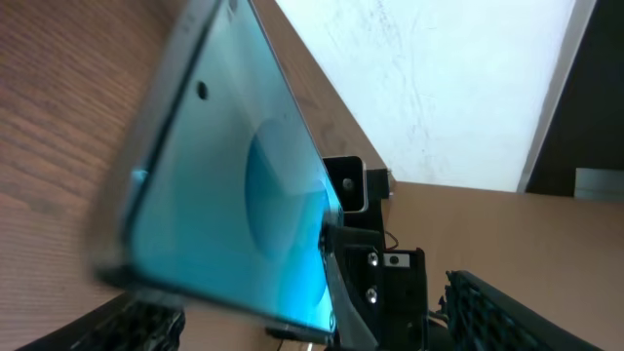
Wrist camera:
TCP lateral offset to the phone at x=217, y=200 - left by 1.8 cm
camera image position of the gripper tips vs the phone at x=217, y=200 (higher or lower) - lower
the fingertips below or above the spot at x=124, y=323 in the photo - above
